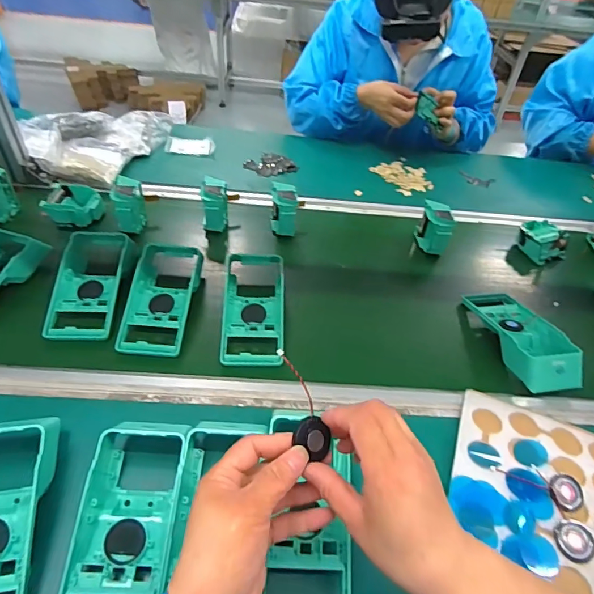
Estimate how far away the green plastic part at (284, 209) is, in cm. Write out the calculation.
Edge pixels: (285, 183), (284, 237)
Real span ≈ 9.5 cm
Span in the image = sqrt((285 - 284)^2 + (237 - 183)^2) = 54 px
Focal length ≈ 430 px
Distance = focal length * real span / span in the image = 430 * 9.5 / 54 = 75.6 cm
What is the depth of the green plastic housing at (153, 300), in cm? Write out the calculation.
Edge pixels: (176, 245), (145, 355)
Real span ≈ 16.2 cm
Span in the image = sqrt((176 - 145)^2 + (355 - 245)^2) = 114 px
Distance = focal length * real span / span in the image = 430 * 16.2 / 114 = 61.1 cm
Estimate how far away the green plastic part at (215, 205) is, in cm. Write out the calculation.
Edge pixels: (213, 178), (214, 233)
Real span ≈ 9.6 cm
Span in the image = sqrt((214 - 213)^2 + (233 - 178)^2) = 55 px
Distance = focal length * real span / span in the image = 430 * 9.6 / 55 = 75.1 cm
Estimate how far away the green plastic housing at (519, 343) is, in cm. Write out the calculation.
Edge pixels: (476, 295), (573, 390)
Real span ≈ 19.1 cm
Span in the image = sqrt((573 - 476)^2 + (390 - 295)^2) = 136 px
Distance = focal length * real span / span in the image = 430 * 19.1 / 136 = 60.4 cm
